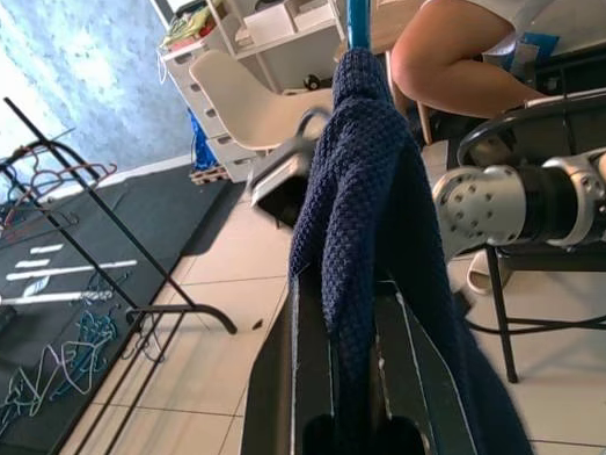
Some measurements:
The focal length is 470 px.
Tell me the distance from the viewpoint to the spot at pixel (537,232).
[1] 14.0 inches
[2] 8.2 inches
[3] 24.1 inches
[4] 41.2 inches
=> 1
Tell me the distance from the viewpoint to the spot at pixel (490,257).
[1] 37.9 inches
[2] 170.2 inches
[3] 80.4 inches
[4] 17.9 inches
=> 1
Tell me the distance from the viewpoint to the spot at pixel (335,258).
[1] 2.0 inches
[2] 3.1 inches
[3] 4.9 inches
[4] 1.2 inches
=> 2
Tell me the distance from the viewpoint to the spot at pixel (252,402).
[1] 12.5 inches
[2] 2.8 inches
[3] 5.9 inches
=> 2
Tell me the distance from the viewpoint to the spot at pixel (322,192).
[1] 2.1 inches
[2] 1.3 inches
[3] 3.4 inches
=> 3
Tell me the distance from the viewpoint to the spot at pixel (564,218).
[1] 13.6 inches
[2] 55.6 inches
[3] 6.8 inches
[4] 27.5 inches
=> 1
